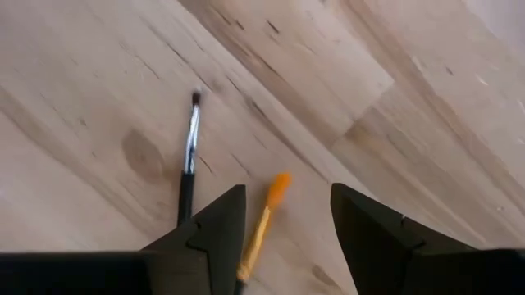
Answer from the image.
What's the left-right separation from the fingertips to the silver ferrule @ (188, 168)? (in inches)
left by 1.9 inches
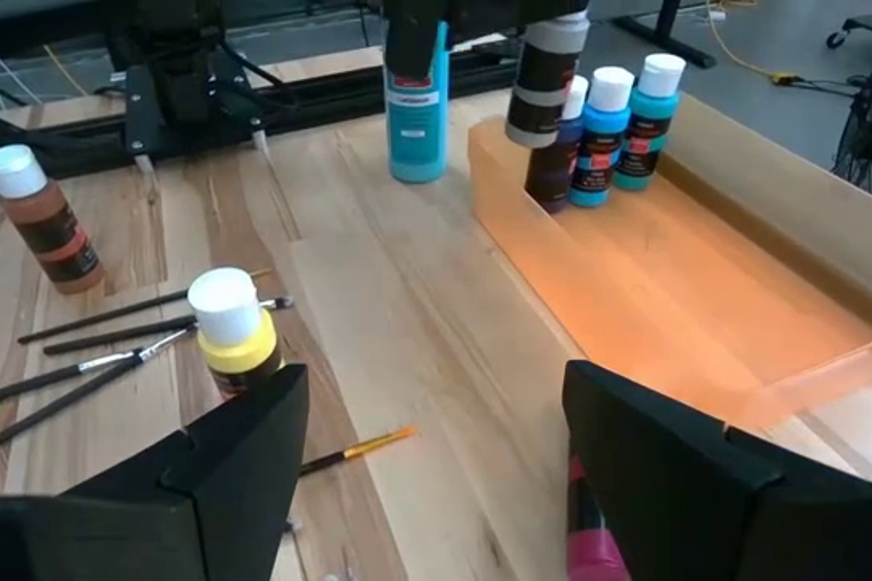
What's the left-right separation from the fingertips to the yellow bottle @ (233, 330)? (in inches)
left by 3.1 inches
